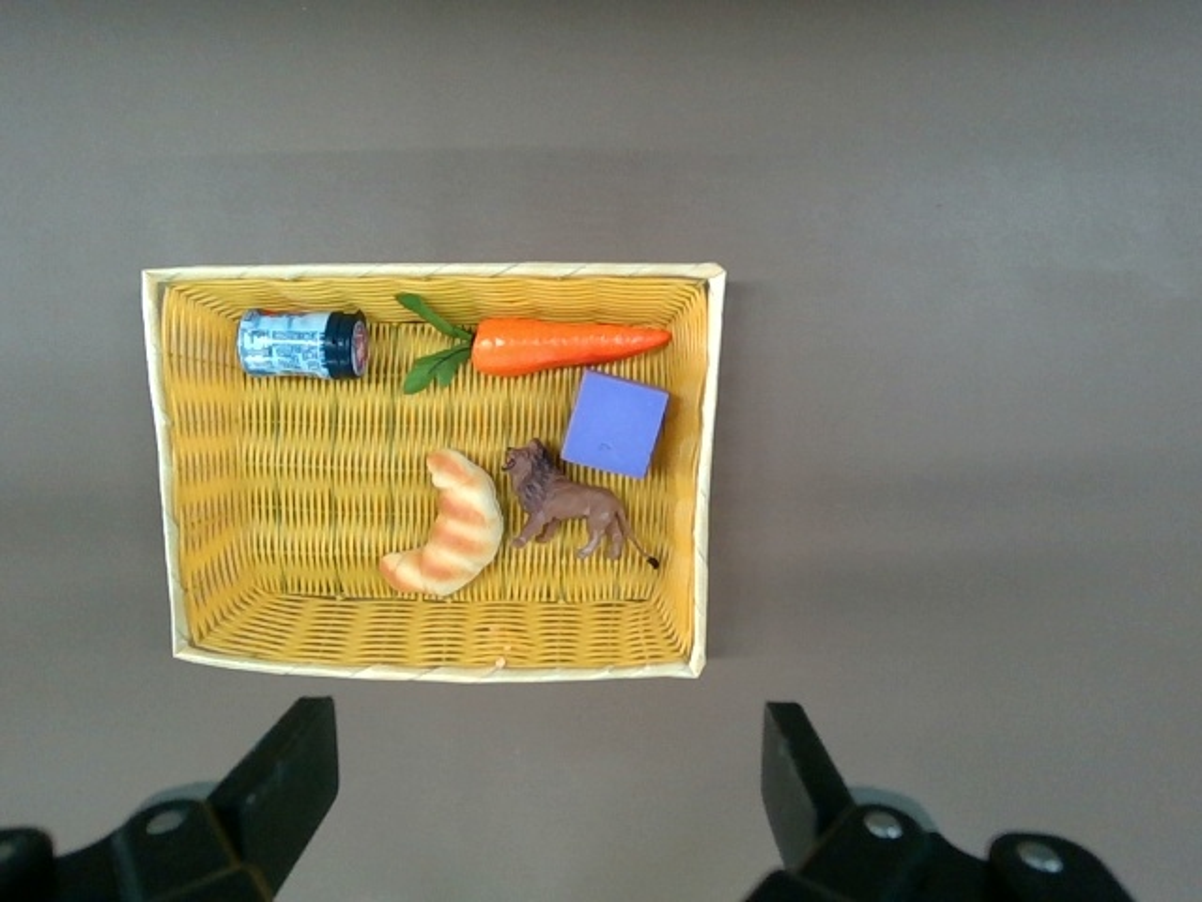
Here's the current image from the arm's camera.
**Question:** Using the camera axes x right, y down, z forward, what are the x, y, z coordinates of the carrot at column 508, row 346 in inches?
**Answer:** [-2.7, -3.0, 20.3]

